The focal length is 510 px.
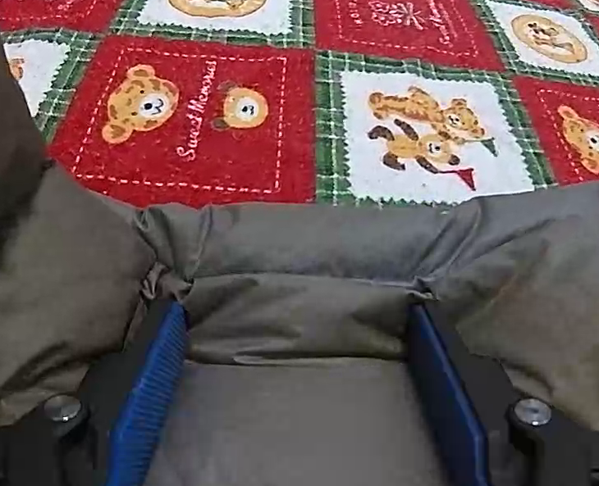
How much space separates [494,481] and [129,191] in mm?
122

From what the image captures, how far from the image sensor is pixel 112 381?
0.278 feet

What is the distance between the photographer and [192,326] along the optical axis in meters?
0.119

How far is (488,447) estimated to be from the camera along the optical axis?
73 millimetres

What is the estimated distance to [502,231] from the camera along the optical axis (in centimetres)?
13.6

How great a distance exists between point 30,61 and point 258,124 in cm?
9.8

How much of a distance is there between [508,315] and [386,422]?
4.4cm

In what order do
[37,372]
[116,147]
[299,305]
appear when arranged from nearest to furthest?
[37,372]
[299,305]
[116,147]

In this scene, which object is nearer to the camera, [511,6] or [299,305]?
[299,305]

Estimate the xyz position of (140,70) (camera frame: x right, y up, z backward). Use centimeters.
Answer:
(-6.0, 6.3, -17.4)

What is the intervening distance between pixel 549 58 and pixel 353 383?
20.4cm

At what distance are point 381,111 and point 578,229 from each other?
8.3cm

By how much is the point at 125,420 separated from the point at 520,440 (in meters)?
0.064

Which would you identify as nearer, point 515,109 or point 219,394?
point 219,394

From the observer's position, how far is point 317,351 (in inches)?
4.61

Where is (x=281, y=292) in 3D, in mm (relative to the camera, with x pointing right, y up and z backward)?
(-4, -12, -120)

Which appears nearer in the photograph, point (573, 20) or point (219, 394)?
point (219, 394)

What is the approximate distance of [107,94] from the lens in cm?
16.5

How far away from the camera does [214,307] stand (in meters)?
0.120

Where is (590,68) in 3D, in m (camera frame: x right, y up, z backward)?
(0.157, 0.089, -0.226)

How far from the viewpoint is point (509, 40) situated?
9.00 inches

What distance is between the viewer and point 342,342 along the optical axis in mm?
117

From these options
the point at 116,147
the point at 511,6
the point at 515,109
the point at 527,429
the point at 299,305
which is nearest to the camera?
the point at 527,429
